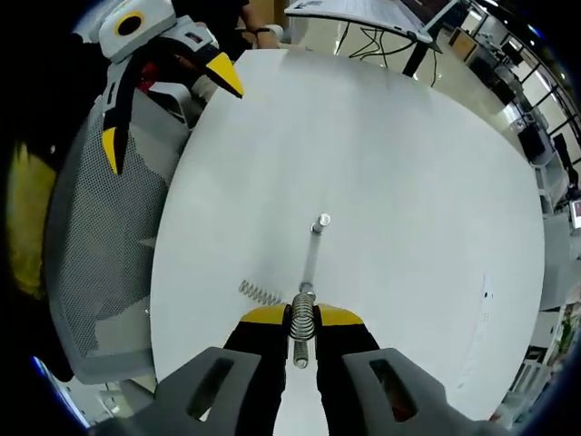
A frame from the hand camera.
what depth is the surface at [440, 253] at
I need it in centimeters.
23.2 cm.
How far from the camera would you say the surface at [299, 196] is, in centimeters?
24.3 cm.
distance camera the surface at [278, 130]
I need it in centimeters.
26.3 cm.
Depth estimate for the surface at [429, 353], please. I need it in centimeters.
19.9 cm.
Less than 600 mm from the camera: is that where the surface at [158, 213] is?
Yes.
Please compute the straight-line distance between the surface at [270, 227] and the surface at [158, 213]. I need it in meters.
0.196 m.
